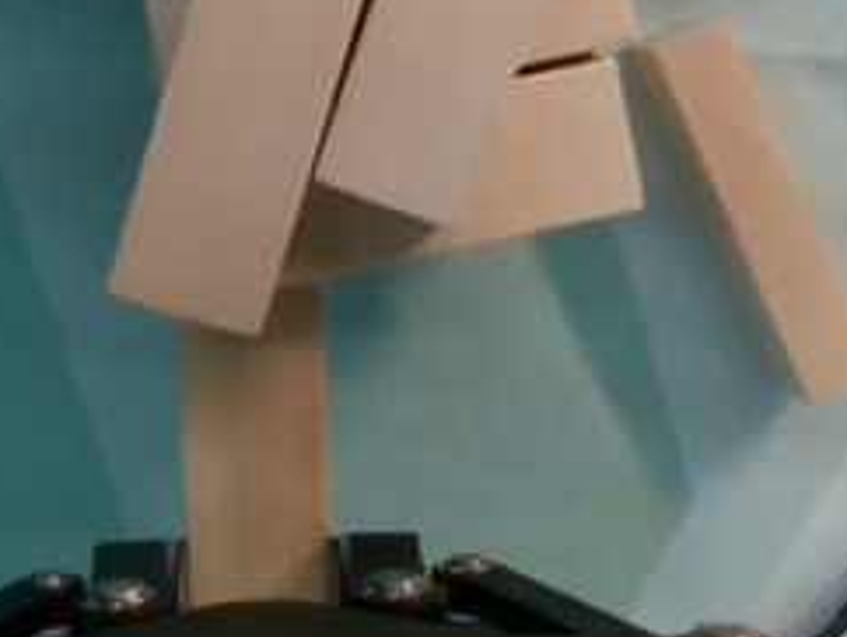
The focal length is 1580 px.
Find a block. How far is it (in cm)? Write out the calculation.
Pixel: (694, 71)
Opposite edges: (675, 33), (838, 390)
Span in the image = √((838 − 675)² + (390 − 33)²) = 392 px
Actual span ≈ 7.6 cm
Distance = focal length × actual span ÷ span in the image = 1580 × 7.6 ÷ 392 = 30.6 cm
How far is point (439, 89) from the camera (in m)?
0.241
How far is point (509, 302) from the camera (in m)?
0.329
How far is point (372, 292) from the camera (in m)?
0.329
